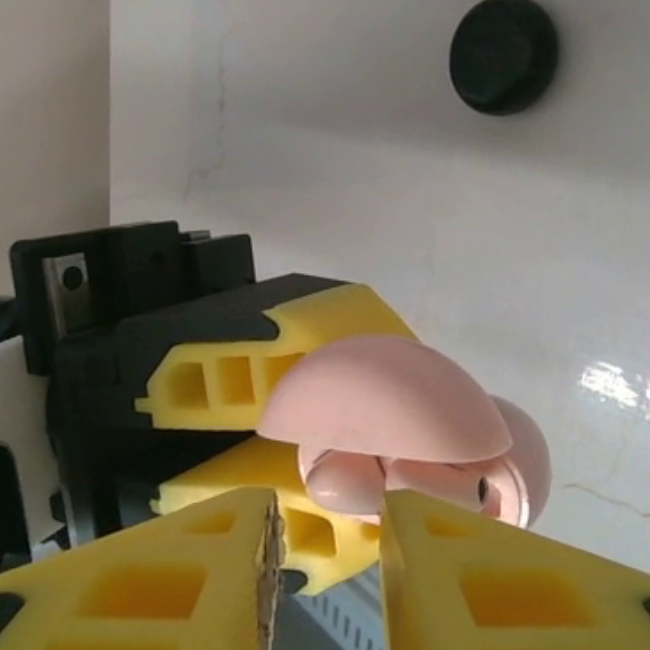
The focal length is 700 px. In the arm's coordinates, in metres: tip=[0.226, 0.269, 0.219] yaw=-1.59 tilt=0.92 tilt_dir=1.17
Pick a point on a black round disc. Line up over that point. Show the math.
Black round disc: at (507, 43)
Where the gripper would land: (478, 457)
Offset right in the image ≈ -0.115 m (as if seen from straight overhead; perspective puts the point's pixel right of the landing spot)
Offset up in the image ≈ 0.093 m
Image right, in the arm's axes = (cos(yaw), sin(yaw)) = (cos(-1.59), sin(-1.59)) = (-0.019, -1.000)
Image up, in the arm's axes = (-sin(yaw), cos(yaw)) = (1.000, -0.019)
Move = offset right × image right + offset up × image up = -0.115 × (-0.019, -1.000) + 0.093 × (1.000, -0.019) = (0.095, 0.113) m
Goal = tip + move = (0.226, 0.269) + (0.095, 0.113) = (0.321, 0.382) m
Length of the move = √(0.095² + 0.113²) = 0.148 m
Lined up before moving (within 0.02 m)? 0.148 ≥ 0.02, so no
